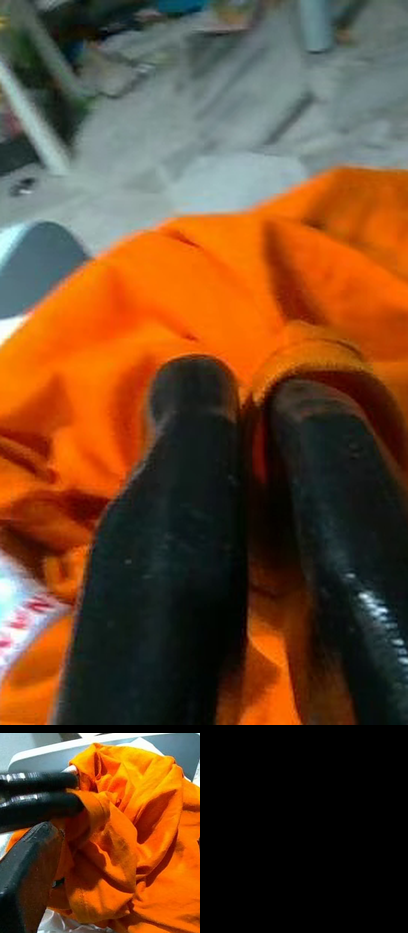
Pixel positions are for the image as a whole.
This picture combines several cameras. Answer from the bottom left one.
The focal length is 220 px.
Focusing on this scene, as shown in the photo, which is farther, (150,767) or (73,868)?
(150,767)

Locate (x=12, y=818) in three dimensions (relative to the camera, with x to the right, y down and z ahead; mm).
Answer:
(-57, -9, 145)

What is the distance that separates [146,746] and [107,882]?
26.5 centimetres

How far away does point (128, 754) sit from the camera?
11.81 inches

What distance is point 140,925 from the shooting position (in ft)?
0.682

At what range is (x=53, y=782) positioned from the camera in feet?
0.562

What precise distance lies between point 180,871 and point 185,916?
0.042 meters

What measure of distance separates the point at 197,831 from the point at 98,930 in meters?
0.162

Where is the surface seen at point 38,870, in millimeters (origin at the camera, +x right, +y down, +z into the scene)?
(-21, 13, 73)

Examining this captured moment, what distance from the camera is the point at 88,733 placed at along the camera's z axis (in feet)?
2.711

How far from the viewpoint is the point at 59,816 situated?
6.25 inches

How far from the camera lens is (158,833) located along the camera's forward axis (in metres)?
0.230

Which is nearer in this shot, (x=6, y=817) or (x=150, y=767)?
(x=6, y=817)

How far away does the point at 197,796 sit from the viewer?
24.3 centimetres

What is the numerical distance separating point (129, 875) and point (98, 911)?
1.65 inches

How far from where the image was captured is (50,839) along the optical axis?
0.085 m

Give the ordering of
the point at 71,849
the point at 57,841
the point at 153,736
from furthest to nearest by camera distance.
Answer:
the point at 153,736 > the point at 71,849 > the point at 57,841

